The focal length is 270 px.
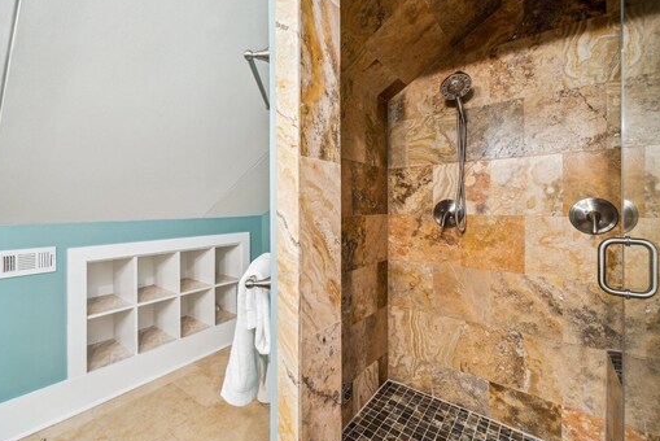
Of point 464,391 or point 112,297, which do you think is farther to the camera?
point 112,297

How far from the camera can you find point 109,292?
1.75 metres

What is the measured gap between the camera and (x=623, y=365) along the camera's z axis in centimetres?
94

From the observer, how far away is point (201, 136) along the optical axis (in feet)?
4.73

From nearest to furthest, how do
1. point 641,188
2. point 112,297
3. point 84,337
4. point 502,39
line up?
point 641,188 → point 502,39 → point 84,337 → point 112,297

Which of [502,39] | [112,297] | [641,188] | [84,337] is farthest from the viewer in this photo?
[112,297]

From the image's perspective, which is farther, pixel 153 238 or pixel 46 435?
pixel 153 238

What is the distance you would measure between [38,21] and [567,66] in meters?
1.80

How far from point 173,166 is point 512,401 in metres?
1.96

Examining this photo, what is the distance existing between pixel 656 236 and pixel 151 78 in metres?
1.74

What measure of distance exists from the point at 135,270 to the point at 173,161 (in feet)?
2.33

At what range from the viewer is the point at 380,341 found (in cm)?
139

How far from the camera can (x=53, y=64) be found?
89 cm

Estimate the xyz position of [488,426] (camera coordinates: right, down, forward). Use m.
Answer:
(0.66, 0.86, 1.19)

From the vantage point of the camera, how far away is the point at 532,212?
1119 mm

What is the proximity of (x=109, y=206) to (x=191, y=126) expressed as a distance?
2.10 ft

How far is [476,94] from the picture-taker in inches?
47.5

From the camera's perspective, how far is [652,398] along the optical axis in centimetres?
79

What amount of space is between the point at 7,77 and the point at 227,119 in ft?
2.59

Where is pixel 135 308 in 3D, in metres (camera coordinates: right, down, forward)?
(-1.18, 0.53, 1.62)

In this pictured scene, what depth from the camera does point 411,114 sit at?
135cm

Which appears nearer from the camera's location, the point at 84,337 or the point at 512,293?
the point at 512,293

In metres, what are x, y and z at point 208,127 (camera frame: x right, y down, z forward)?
(-0.65, -0.49, 1.42)
